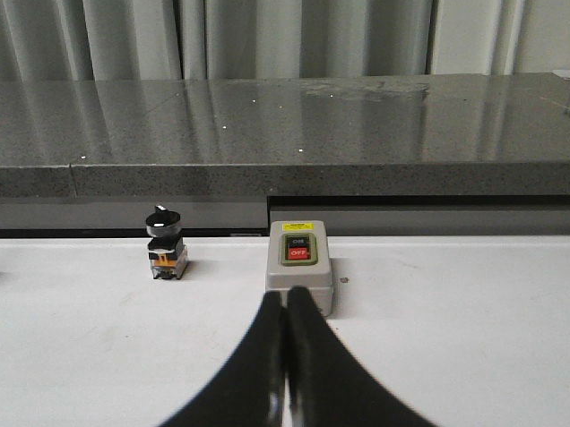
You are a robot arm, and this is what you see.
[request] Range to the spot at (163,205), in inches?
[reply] 21 inches.
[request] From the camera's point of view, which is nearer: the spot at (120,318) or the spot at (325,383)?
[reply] The spot at (325,383).
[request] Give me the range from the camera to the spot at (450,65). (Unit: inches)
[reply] 41 inches.
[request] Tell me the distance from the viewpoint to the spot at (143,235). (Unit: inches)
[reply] 22 inches.
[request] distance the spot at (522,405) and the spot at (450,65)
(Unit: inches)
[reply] 35 inches.
